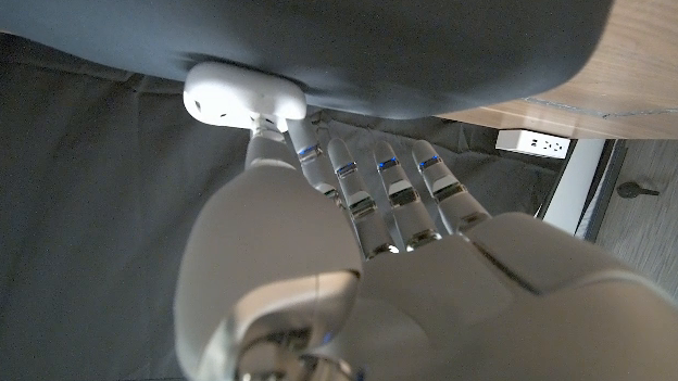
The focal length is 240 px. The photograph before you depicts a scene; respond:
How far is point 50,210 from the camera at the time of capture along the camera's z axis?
0.543m

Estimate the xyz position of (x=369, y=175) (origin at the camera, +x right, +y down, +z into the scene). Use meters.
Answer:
(0.079, -0.035, 0.618)

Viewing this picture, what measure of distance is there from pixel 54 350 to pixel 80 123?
0.539 metres

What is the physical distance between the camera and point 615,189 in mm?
1453

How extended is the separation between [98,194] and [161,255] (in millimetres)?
179

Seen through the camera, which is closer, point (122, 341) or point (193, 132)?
point (193, 132)

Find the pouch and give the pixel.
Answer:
[428,48]

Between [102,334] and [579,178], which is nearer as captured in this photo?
[102,334]

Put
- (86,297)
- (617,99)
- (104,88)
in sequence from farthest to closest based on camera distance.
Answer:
1. (86,297)
2. (104,88)
3. (617,99)

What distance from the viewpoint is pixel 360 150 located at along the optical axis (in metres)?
0.615

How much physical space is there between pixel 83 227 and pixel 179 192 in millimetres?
241

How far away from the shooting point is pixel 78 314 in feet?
1.913

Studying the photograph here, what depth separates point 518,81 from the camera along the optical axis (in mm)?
78

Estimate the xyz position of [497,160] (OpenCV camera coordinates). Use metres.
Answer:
(0.459, -0.080, 0.709)

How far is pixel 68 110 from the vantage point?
518 millimetres

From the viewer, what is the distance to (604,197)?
148.5cm

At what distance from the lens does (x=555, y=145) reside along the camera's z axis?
59.6 centimetres

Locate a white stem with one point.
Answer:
(264, 126)

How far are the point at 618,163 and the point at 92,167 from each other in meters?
2.398
